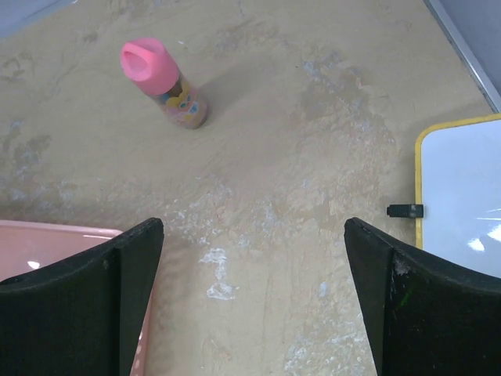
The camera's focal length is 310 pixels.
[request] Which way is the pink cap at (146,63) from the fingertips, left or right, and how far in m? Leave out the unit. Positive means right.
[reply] -0.091
